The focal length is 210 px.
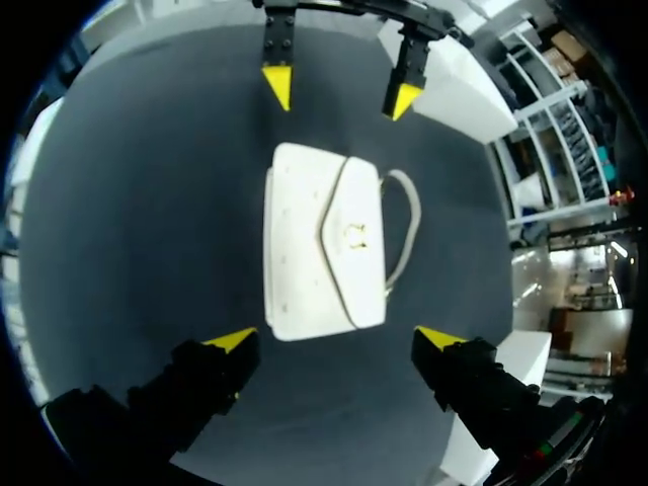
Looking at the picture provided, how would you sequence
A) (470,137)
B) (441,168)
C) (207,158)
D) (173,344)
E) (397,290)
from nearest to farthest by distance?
(173,344) < (207,158) < (397,290) < (441,168) < (470,137)

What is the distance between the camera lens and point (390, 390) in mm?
286

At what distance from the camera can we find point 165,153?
20.4 cm

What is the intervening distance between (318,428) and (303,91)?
0.53 m

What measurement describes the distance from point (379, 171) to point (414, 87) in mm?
186

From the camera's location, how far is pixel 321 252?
209 mm

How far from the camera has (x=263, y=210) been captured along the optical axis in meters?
0.25

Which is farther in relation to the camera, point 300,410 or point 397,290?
point 397,290

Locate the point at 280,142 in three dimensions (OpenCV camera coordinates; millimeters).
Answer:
(-75, -153, 265)

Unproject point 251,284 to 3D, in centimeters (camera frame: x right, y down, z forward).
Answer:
(-9.6, 3.7, 23.6)

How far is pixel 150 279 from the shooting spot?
0.616 feet

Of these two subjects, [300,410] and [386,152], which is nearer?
[300,410]

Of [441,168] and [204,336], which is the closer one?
[204,336]

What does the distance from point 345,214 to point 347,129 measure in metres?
0.18

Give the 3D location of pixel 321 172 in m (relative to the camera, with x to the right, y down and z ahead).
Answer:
(-0.014, -0.084, 0.217)

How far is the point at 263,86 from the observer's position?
0.26 meters

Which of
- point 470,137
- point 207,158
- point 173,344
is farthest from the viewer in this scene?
point 470,137

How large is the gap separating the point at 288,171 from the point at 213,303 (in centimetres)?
16.9

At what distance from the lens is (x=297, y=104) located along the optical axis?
0.920ft

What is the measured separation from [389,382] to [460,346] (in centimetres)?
27.0

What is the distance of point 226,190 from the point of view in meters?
0.23

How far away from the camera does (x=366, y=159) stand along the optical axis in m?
0.31

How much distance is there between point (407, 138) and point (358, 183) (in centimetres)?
21.7
